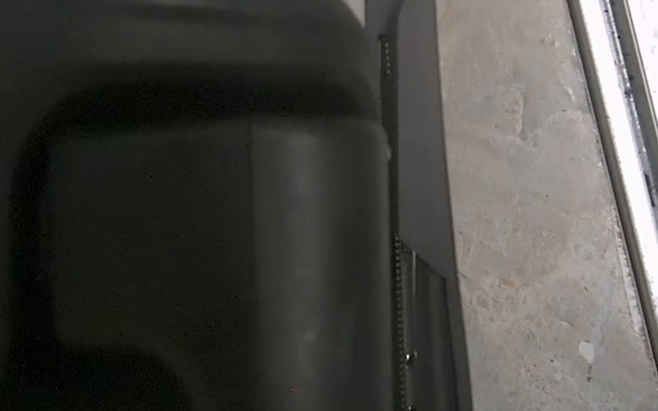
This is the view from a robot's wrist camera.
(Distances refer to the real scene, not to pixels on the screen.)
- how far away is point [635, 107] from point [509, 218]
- Just about 7.0 cm.
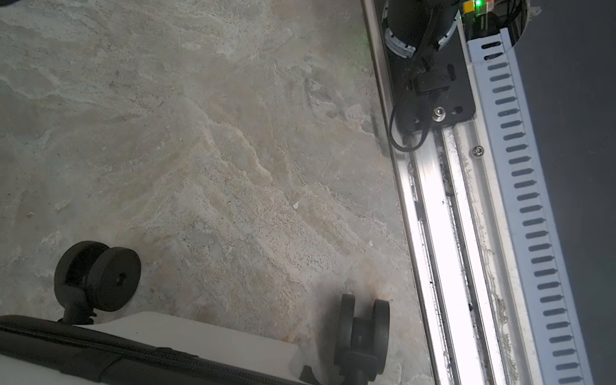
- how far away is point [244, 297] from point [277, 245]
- Just about 5.8 cm.
